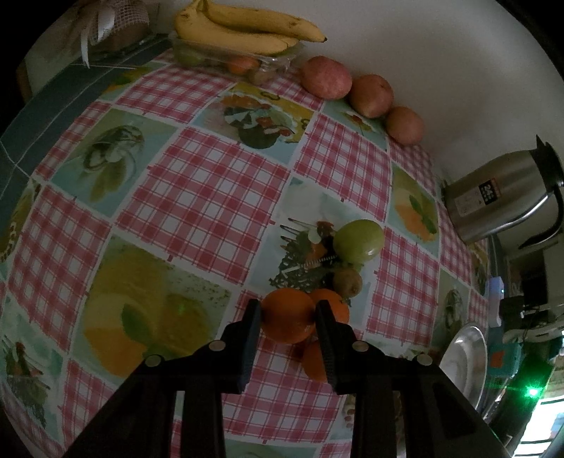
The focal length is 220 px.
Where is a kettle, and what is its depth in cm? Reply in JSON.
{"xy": [469, 201], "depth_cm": 27.0}
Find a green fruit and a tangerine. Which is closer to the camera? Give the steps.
Green fruit: pixel (359, 240), depth ≈ 17.5 cm
Tangerine: pixel (288, 319), depth ≈ 11.8 cm
Comparison: 11.8 < 17.5
Answer: tangerine
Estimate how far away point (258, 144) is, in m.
0.205
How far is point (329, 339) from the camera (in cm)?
8.4
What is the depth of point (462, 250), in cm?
30.0
